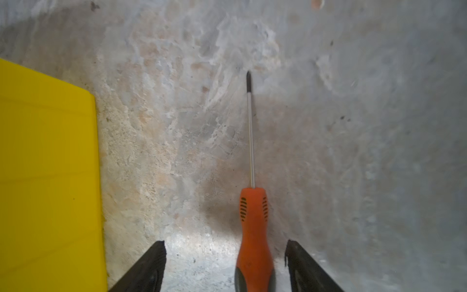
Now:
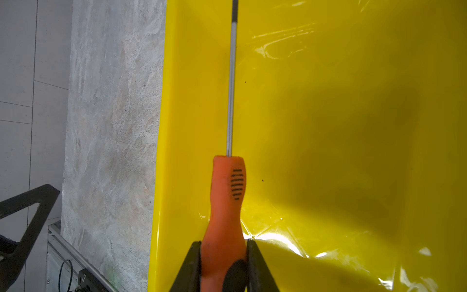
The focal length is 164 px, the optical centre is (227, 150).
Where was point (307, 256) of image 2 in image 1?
out of view
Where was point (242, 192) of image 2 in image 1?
moved
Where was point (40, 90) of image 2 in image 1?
out of view
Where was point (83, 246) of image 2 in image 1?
out of view
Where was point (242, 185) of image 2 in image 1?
moved
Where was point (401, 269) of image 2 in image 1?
out of view
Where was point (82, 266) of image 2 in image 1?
out of view
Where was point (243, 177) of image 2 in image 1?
moved
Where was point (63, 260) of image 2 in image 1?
out of view
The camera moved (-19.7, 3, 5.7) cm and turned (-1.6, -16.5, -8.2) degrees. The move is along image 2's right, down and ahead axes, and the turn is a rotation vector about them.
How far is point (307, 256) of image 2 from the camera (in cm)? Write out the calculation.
In image 1: out of view, so can't triangulate
Depth ≈ 14.4 cm
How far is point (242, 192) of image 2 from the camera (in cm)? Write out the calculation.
In image 1: it moved, so can't triangulate
Depth ≈ 8.3 cm
